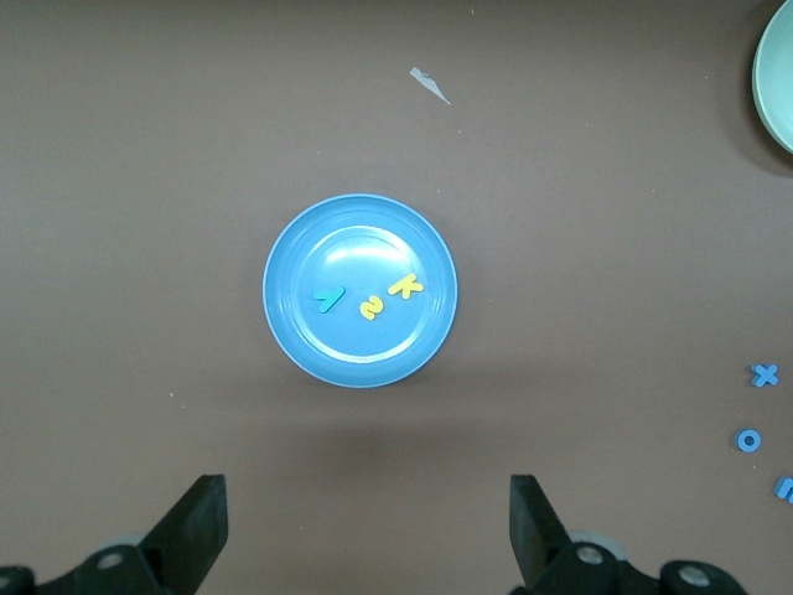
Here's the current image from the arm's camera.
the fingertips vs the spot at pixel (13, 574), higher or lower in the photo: Higher.
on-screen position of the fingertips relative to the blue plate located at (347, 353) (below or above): Below.
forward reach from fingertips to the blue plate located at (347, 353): 33.9 centimetres.
